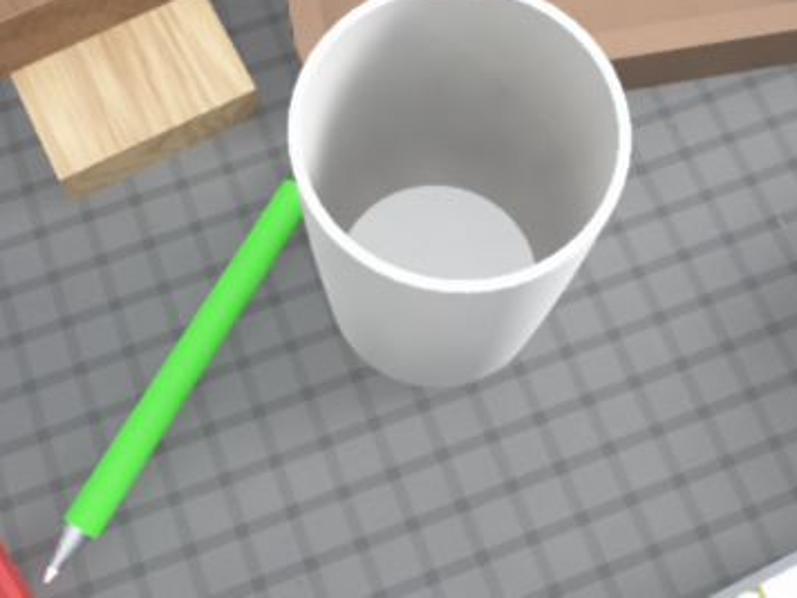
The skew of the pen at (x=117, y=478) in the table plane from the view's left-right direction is 60°.
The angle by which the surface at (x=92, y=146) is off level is 0°.
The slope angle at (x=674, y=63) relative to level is 90°.
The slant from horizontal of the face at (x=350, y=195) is 87°.
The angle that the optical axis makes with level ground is 74°.
